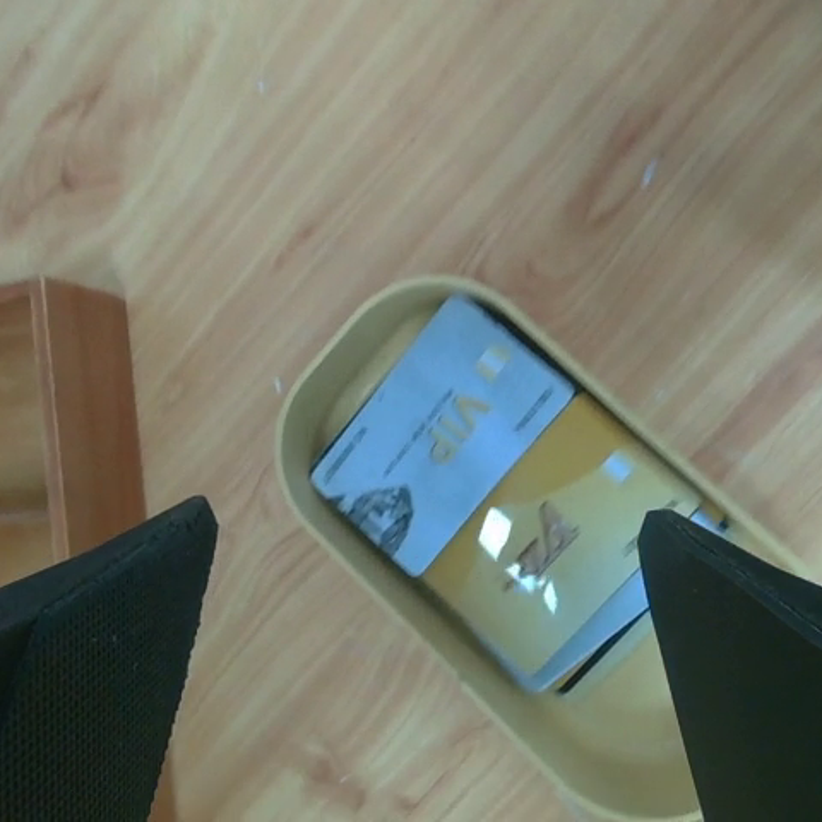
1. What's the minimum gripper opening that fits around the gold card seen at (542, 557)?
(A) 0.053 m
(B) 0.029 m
A
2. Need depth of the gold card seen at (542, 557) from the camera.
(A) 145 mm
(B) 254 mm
B
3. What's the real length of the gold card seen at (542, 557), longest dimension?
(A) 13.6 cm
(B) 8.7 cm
B
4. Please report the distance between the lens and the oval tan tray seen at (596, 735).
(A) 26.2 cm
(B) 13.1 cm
A
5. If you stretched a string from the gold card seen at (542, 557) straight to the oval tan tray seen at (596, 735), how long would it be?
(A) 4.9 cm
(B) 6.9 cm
B
